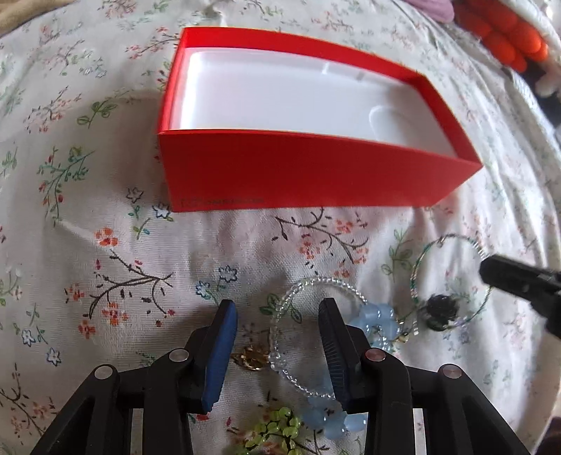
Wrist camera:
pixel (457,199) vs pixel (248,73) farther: pixel (457,199)
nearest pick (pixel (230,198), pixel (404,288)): pixel (230,198)
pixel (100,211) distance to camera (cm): 10.3
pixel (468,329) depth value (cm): 14.3
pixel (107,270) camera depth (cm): 9.5
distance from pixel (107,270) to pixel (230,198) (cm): 6.8
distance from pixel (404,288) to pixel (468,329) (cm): 7.3
